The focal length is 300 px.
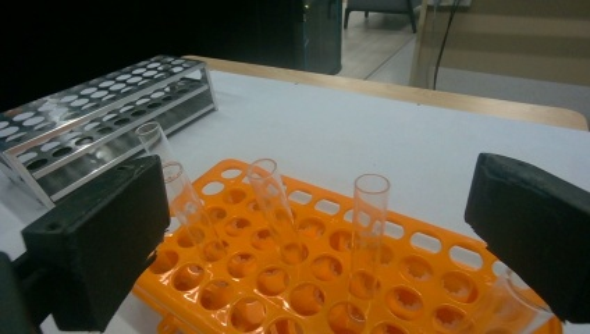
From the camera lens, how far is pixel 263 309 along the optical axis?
0.157 meters

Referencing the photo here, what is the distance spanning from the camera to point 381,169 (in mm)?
316

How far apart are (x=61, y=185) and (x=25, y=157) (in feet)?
0.130

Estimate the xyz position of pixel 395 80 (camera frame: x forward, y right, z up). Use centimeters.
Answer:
(218.9, 73.6, 62.9)

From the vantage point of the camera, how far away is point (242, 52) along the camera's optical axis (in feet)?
4.637

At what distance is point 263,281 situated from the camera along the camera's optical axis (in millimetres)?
170

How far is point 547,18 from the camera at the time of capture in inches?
45.17

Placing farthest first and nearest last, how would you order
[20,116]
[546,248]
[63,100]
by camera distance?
[63,100] > [20,116] > [546,248]

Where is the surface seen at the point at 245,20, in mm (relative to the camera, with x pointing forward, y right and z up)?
(1366, -221, 664)

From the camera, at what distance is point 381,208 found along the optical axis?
129mm

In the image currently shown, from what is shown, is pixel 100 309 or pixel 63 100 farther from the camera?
pixel 63 100

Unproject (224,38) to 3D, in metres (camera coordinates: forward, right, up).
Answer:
(1.298, -0.300, 0.553)

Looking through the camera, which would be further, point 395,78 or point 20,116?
point 395,78

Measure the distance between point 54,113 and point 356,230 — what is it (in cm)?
33.9

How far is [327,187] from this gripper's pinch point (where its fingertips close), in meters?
0.189

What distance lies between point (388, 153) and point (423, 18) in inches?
52.30

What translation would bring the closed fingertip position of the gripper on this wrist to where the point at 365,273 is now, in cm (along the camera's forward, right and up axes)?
(3.9, 2.7, -4.7)

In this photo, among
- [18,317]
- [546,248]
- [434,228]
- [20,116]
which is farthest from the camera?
[20,116]

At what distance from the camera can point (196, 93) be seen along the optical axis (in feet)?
1.375

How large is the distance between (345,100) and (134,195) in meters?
0.410

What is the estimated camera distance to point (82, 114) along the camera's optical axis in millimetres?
307

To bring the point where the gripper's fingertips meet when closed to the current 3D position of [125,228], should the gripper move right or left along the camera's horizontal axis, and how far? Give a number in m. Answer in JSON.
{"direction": "left", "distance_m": 0.048}

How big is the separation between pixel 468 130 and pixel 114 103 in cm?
40.7

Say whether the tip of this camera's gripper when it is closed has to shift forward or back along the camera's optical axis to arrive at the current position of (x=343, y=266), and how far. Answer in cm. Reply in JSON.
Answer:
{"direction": "forward", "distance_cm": 6.0}

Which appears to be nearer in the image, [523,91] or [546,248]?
[546,248]

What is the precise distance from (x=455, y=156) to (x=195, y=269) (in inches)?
11.11

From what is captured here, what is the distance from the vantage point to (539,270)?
6.7cm
